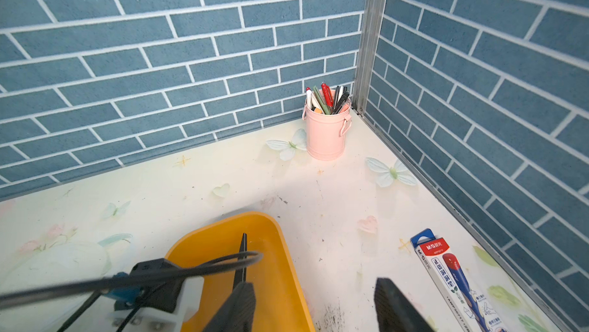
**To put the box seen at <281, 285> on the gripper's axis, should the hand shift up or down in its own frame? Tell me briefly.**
Shift down.

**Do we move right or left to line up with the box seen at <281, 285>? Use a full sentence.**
Relative to the gripper, the box seen at <281, 285> is on the left.

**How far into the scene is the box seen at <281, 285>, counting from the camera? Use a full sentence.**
The camera is separated from the box seen at <281, 285> by 332 mm.

